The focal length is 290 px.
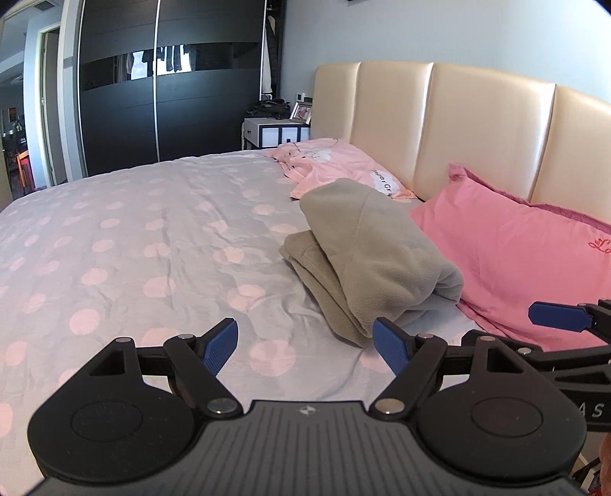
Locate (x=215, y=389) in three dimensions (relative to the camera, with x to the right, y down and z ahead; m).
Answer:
(-0.025, 0.036, 0.068)

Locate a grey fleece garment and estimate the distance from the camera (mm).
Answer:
(376, 260), 429 mm

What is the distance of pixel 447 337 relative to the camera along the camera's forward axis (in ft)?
1.470

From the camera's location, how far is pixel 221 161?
1.311 m

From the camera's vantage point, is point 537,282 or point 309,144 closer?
point 537,282

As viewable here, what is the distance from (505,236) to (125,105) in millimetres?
2490

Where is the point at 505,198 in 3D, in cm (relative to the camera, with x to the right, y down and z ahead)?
(50.0, -14.8, 59.3)

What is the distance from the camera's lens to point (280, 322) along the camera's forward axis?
465 millimetres

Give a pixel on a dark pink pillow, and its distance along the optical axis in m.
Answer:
(527, 260), 0.443 m

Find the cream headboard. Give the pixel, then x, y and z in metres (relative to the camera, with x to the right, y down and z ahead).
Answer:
(458,126), at (0.474, -0.412, 0.749)

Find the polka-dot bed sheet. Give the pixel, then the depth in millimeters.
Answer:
[153,244], 643 millimeters

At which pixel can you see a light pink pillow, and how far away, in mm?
(344,168), 1049 mm

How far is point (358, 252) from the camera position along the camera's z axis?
450 millimetres

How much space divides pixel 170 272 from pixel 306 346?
1.096ft

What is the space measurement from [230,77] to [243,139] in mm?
580

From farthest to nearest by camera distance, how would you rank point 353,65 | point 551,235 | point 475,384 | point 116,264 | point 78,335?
point 353,65 > point 116,264 > point 551,235 > point 78,335 > point 475,384

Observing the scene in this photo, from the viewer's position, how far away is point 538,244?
1.453 feet

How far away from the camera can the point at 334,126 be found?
4.583 ft

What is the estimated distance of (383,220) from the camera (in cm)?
49.1

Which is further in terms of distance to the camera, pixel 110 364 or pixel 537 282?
pixel 537 282

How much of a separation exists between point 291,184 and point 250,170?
0.243 m

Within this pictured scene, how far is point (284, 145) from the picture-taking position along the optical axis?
1.338 meters

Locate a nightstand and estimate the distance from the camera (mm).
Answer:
(275, 132), 1633 mm
